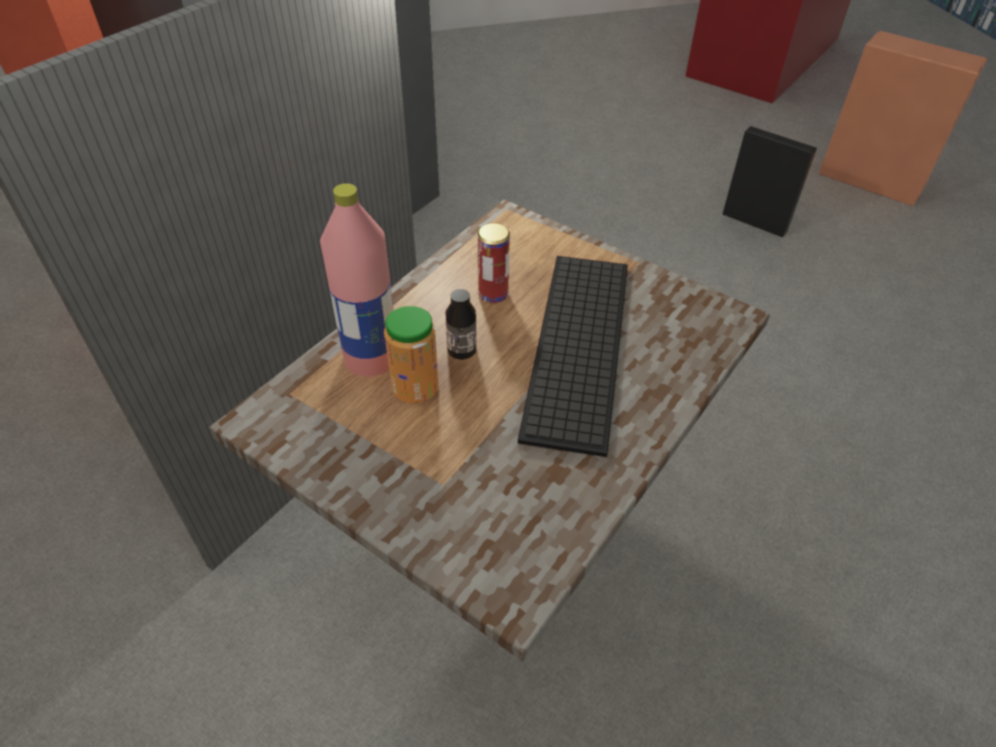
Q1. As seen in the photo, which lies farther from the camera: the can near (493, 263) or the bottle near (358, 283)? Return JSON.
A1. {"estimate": "can"}

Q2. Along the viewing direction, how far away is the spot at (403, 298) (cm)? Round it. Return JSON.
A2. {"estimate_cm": 131}

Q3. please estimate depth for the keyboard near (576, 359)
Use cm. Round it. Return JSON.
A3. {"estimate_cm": 119}

